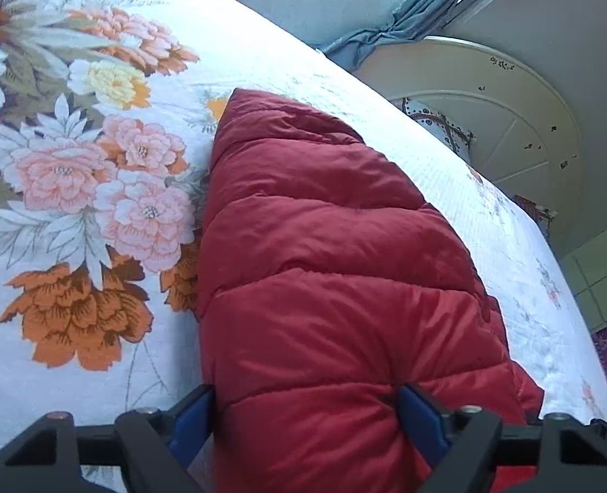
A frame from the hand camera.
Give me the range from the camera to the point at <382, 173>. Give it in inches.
8.3 in

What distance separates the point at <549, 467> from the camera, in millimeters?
60 mm

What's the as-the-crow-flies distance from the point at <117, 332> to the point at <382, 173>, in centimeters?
15.1 cm

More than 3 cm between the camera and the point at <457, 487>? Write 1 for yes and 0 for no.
1

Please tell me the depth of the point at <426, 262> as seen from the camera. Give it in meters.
0.173 m

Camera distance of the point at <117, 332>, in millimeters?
157 mm

